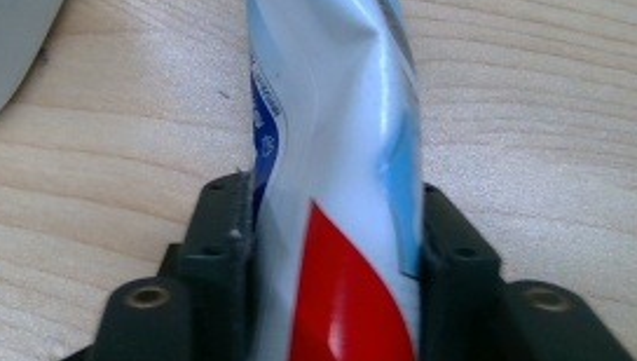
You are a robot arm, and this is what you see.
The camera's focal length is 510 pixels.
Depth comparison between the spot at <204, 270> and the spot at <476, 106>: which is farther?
For the spot at <204, 270> versus the spot at <476, 106>, the deeper object is the spot at <476, 106>.
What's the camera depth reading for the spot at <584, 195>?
Looking through the camera, the spot at <584, 195> is about 11.9 cm away.
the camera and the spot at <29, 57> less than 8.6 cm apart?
no
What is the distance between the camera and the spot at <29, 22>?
The distance between the lens and the spot at <29, 22> is 10.7 cm.
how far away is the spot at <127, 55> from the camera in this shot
Measured from the camera, the spot at <127, 55> is 12.0 cm away.
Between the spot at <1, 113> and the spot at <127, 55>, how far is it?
The direct distance between the spot at <127, 55> and the spot at <1, 113> works out to 3.3 cm.
